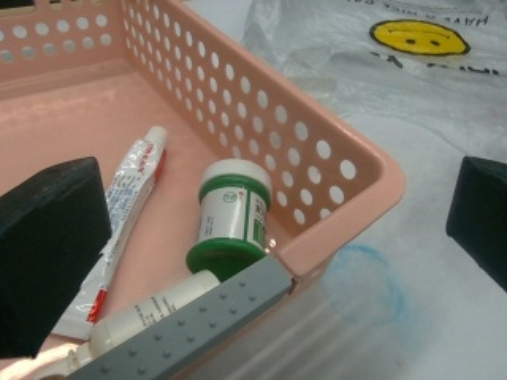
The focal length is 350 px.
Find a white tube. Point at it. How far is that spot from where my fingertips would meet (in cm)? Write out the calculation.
Where the fingertips would meet: pixel (276, 175), depth ≈ 10.8 cm
White tube: pixel (138, 170), depth ≈ 20.2 cm
Ahead = object depth - fingertip depth = 20.2 - 10.8 = 9.4 cm
Right of the fingertips ≈ -7.7 cm
Down from the fingertips ≈ -0.7 cm
Distance = sqrt(ahead^2 + right^2 + down^2) = sqrt(9.4^2 + (-7.7)^2 + (-0.7)^2) = 12.2 cm
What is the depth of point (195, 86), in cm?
22.7
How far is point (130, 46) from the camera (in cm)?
29.4
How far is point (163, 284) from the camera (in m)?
0.177
